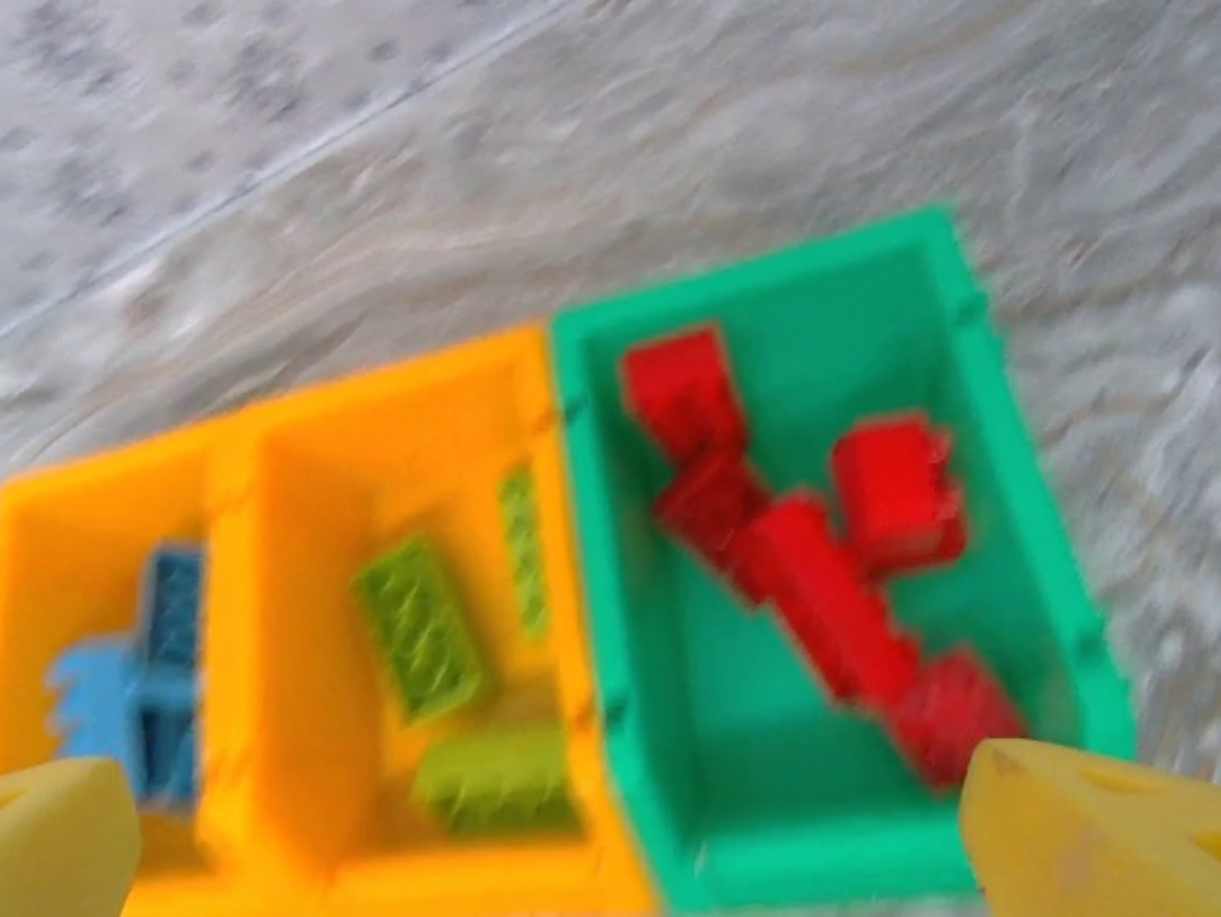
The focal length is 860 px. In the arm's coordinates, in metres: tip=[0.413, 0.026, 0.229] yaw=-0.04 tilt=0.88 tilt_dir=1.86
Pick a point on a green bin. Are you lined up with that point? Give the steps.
Green bin: pixel (801, 858)
Going straight down, the gripper lands at: (790, 790)
Offset right in the image ≈ 0.006 m
Offset up in the image ≈ -0.018 m
Image right, in the arm's axes = (cos(yaw), sin(yaw)) = (cos(-0.04), sin(-0.04)) = (0.999, -0.040)
Image up, in the arm's axes = (-sin(yaw), cos(yaw)) = (0.040, 0.999)
Move = offset right × image right + offset up × image up = 0.006 × (0.999, -0.040) + (-0.018) × (0.040, 0.999) = (0.005, -0.018) m
New position = tip + move = (0.413, 0.026) + (0.005, -0.018) = (0.418, 0.008) m
Length of the move = √(0.005² + (-0.018)²) = 0.019 m
Lined up (within 0.02 m)? 0.019 < 0.02, so yes
